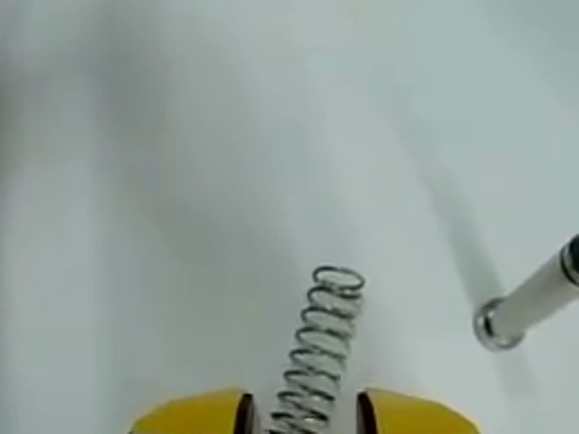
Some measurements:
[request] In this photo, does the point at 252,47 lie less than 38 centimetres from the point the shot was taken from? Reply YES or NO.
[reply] YES
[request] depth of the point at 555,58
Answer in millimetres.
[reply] Around 185 millimetres
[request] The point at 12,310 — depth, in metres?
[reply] Around 0.147 metres
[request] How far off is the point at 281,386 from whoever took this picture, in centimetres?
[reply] Around 13.2 centimetres
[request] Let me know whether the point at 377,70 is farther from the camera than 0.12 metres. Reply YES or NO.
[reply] YES
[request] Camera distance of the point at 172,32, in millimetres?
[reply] Around 205 millimetres
